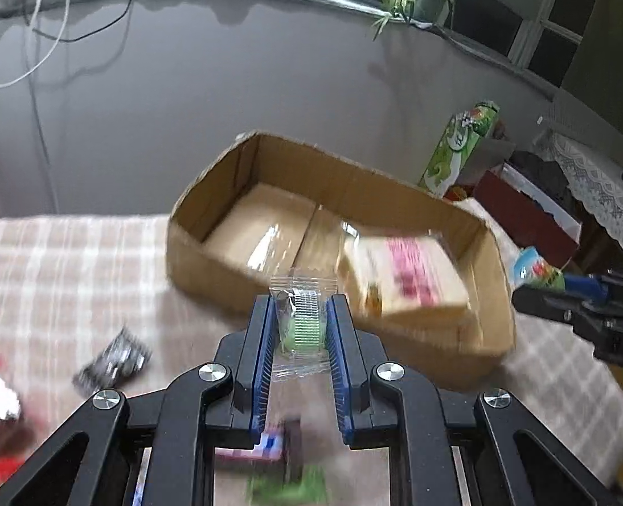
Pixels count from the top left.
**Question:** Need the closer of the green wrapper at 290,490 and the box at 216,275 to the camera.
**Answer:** green wrapper

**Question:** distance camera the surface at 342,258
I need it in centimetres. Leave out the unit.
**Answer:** 28.0

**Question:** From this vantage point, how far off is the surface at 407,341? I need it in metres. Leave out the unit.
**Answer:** 0.207

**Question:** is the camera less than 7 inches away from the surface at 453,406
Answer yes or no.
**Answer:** Yes.

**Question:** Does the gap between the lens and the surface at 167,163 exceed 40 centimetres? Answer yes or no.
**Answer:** Yes.

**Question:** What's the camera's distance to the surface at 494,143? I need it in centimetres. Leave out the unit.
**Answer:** 81.5

